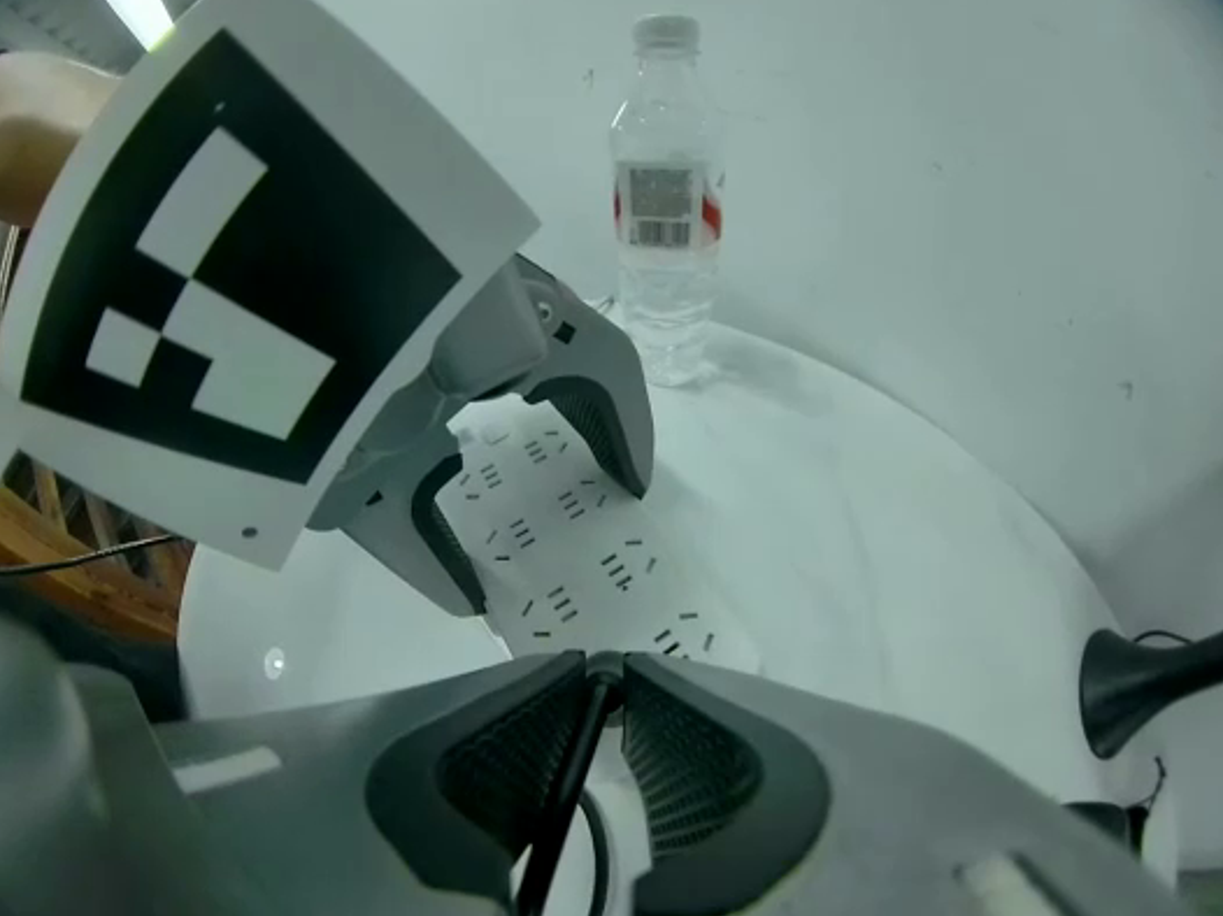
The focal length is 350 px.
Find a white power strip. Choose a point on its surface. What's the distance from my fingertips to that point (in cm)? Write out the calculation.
Where the fingertips would meet: pixel (589, 649), depth ≈ 10.7 cm
White power strip: pixel (575, 563), depth ≈ 16.6 cm
Forward = object depth − fingertip depth = 16.6 − 10.7 = 5.9 cm
Right of the fingertips ≈ -1.0 cm
Down from the fingertips ≈ -1.5 cm
Total distance = √(forward² + right² + down²) = √(5.9² + (-1.0)² + (-1.5)²) = 6.2 cm
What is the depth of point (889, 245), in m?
0.178
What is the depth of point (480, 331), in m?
0.091
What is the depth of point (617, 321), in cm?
32.2
